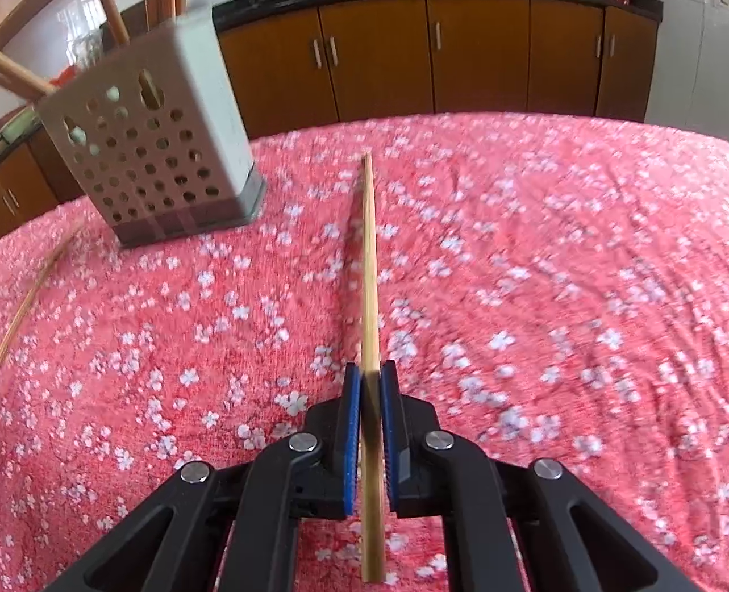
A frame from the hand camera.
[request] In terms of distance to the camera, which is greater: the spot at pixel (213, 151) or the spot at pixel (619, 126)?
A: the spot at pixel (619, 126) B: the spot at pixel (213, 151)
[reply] A
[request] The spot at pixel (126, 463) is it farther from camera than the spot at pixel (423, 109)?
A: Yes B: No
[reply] B
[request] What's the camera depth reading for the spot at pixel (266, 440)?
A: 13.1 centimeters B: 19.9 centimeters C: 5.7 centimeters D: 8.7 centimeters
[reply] A
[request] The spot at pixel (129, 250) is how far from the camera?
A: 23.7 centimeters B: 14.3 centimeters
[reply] A
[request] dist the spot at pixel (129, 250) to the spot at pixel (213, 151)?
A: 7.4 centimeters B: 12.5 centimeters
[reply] B
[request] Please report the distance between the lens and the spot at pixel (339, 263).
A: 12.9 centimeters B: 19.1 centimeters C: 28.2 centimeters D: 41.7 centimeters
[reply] B
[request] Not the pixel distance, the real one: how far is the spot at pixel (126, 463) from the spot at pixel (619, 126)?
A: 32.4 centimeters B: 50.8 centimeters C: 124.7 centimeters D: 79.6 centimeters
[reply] B
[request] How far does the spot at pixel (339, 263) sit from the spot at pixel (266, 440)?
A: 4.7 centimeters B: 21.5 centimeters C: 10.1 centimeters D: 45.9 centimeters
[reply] C
